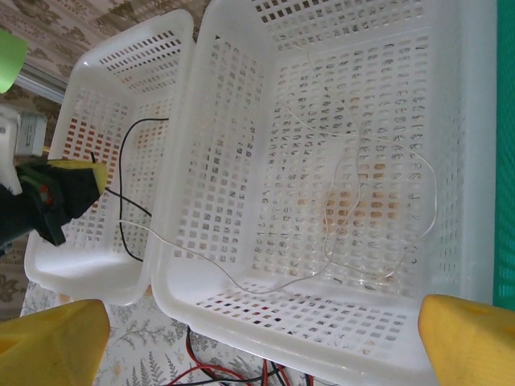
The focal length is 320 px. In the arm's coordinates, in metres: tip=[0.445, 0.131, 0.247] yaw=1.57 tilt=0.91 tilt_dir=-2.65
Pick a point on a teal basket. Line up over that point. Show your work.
Teal basket: at (503, 117)
Going straight down, the gripper lands at: (394, 300)
Offset right in the picture ≈ 0.095 m
Offset up in the picture ≈ 0.109 m
Picture right, in the arm's axes = (cos(yaw), sin(yaw)) = (cos(1.57), sin(1.57)) = (0.001, 1.000)
Picture up, in the arm's axes = (-sin(yaw), cos(yaw)) = (-1.000, 0.001)
Move = offset right × picture right + offset up × picture up = 0.095 × (0.001, 1.000) + 0.109 × (-1.000, 0.001) = (-0.109, 0.095) m
Goal = tip + move = (0.445, 0.131) + (-0.109, 0.095) = (0.336, 0.226) m
Distance to move = √((-0.109)² + 0.095²) = 0.145 m
Already lined up (within 0.02 m)? 0.145 ≥ 0.02, so no
